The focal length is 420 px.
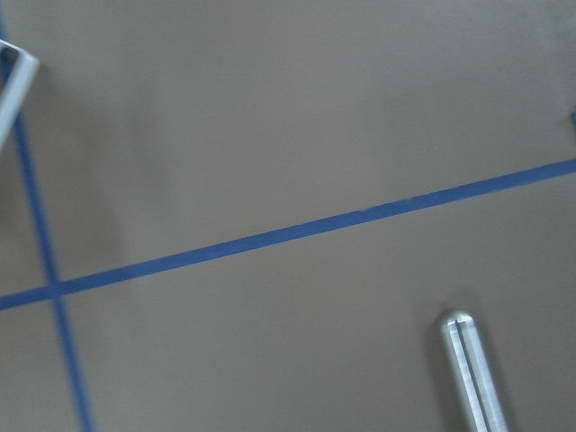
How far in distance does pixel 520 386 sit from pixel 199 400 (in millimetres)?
238

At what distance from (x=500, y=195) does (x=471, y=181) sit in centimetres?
2.4

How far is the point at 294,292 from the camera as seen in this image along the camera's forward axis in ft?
1.05

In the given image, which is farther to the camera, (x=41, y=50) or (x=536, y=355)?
(x=41, y=50)

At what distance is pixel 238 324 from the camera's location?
0.32 metres

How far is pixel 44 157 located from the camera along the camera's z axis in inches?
13.30

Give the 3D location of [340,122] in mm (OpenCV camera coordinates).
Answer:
(41, -75, 326)

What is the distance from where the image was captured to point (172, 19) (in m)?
0.34

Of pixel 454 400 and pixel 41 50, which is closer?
pixel 454 400

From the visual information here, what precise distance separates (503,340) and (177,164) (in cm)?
28.1

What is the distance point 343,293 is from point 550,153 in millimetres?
189

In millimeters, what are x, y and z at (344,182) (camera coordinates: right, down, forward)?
(43, -28, 323)

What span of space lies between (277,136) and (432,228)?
13.8cm

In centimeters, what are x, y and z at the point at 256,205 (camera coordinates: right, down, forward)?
(-2.5, -1.0, 32.6)

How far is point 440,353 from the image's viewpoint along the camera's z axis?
1.012 ft

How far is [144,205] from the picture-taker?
0.33 m

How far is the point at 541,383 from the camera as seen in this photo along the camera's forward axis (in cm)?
30.4

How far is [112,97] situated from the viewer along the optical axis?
0.34m

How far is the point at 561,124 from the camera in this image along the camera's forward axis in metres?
0.32

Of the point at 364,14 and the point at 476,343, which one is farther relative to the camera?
the point at 364,14

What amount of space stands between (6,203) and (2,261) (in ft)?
0.15
